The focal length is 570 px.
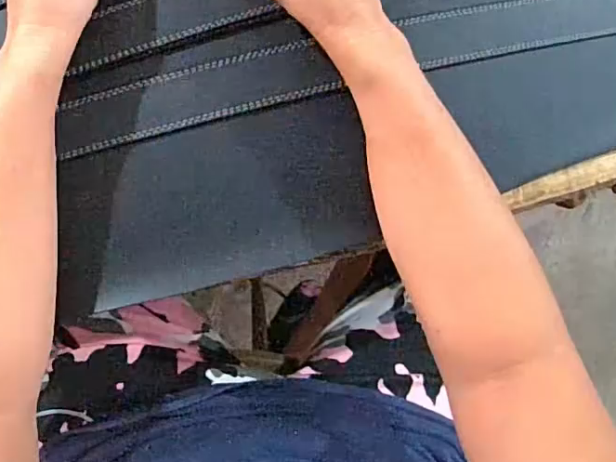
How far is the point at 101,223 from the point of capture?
30.9 cm

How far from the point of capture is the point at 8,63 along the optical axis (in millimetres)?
247

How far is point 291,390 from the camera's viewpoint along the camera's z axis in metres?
0.416

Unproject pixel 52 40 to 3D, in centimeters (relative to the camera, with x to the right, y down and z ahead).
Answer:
(-12.5, -9.7, 25.5)

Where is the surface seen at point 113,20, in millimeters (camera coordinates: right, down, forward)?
(-105, -120, 295)

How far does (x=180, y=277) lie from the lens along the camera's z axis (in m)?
0.321

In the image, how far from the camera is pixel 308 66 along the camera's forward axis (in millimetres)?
321

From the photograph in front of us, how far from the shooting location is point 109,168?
30.5 centimetres

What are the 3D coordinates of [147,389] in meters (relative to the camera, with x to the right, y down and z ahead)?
(-0.113, 0.117, 0.395)

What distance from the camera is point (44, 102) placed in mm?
263

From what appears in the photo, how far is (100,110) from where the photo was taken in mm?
298

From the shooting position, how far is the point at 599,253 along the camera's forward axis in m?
1.250
